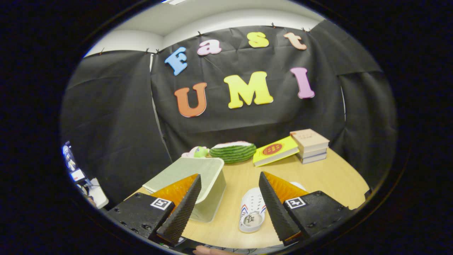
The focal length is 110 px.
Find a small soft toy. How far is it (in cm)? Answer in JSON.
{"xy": [235, 151], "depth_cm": 66.0}
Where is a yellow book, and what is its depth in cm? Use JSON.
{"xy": [284, 148], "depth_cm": 59.7}
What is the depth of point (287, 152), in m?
0.554
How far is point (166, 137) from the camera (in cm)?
111.8
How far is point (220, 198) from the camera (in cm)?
39.2
